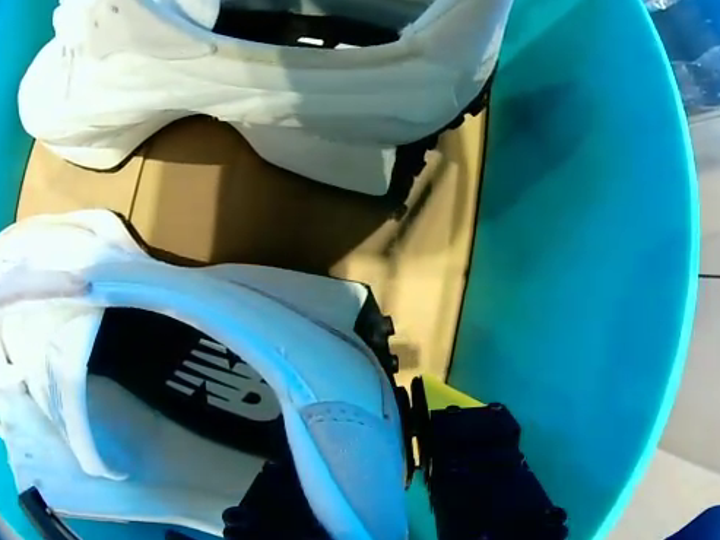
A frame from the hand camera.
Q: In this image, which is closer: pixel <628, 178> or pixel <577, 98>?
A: Pixel <628, 178>.
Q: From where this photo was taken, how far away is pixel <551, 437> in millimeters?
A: Roughly 89 millimetres.
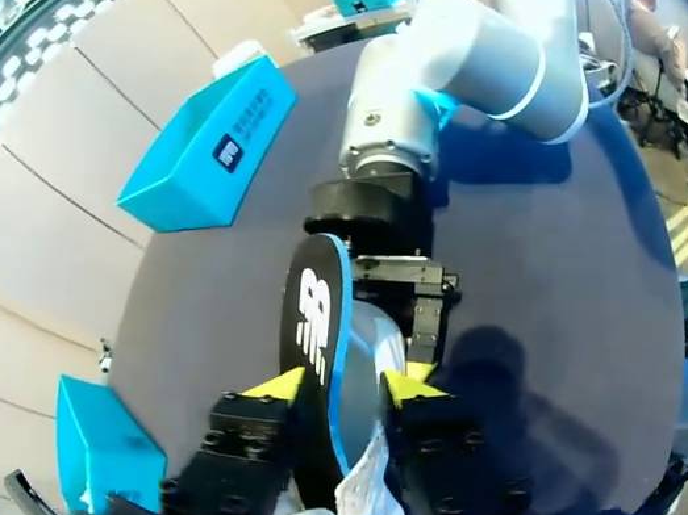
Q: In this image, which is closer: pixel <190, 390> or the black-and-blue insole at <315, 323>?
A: The black-and-blue insole at <315, 323>.
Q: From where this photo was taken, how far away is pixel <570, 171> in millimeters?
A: Roughly 245 millimetres.
